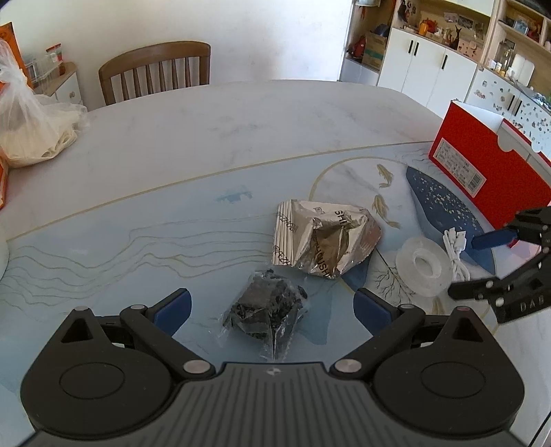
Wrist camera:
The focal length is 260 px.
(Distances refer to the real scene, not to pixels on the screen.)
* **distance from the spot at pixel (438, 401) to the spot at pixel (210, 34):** 113.8 centimetres
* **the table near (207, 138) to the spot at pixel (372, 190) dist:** 21.8 centimetres
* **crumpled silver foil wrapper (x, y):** (324, 241)
